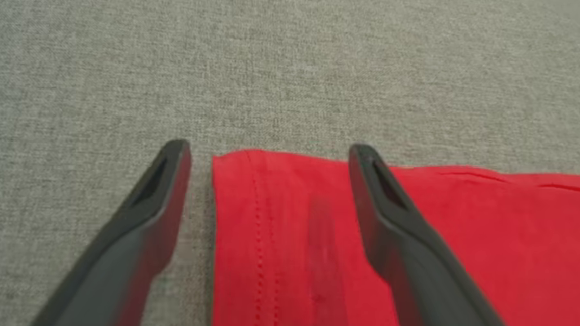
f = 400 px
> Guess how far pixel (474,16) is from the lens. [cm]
22.4 centimetres.
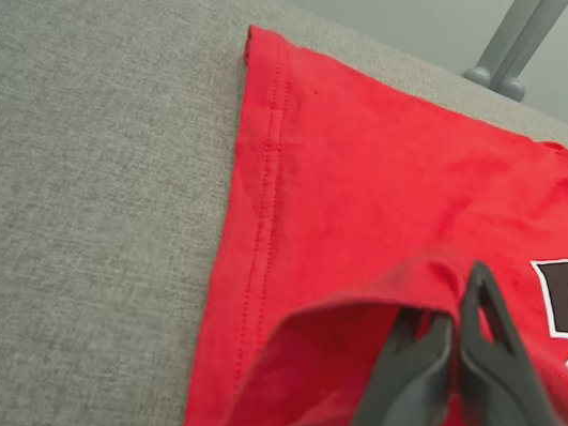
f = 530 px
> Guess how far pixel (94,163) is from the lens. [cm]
20.3 centimetres.
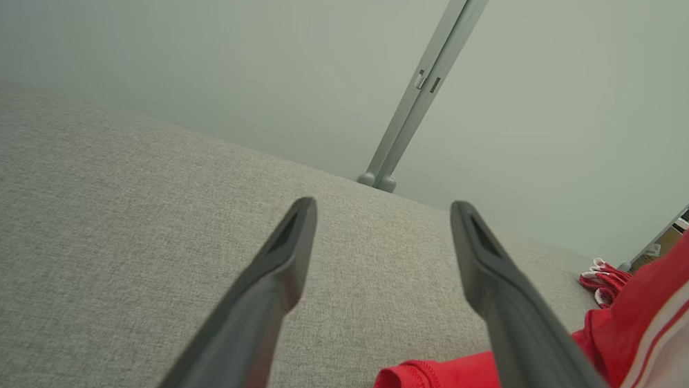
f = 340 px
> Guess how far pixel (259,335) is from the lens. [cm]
6.7 centimetres.
